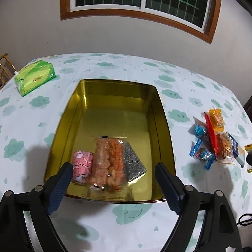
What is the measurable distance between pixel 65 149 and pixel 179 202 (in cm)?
19.4

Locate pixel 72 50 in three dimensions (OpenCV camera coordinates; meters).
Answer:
(-0.534, -0.805, 0.969)

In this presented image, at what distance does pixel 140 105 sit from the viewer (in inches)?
11.41

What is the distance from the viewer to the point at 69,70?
0.364 m

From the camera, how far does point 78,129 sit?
0.734 ft

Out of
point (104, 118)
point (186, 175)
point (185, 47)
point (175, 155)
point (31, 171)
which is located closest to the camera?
point (31, 171)

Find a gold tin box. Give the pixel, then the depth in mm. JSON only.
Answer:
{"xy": [161, 116], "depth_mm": 223}

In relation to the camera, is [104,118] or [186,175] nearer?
[186,175]

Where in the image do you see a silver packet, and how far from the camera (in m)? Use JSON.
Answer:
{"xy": [133, 163], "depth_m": 0.170}

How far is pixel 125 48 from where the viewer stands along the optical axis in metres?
1.005

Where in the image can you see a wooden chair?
(0,68)

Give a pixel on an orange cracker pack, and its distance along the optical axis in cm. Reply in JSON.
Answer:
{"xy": [108, 163], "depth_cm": 14.1}

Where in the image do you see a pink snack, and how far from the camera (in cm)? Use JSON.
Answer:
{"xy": [82, 164], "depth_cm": 15.7}

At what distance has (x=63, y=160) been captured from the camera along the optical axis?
179mm

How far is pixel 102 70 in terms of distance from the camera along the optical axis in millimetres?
376

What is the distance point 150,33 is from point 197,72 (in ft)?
2.350

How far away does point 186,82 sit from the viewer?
423mm

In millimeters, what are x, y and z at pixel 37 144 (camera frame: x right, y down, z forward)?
(-175, 36, 188)

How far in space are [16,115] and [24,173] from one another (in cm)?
17.6

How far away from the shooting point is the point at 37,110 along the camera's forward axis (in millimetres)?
238

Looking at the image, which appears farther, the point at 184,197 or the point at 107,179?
the point at 107,179

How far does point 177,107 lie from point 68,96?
0.971 feet

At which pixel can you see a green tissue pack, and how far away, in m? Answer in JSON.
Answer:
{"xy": [35, 77], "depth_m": 0.266}
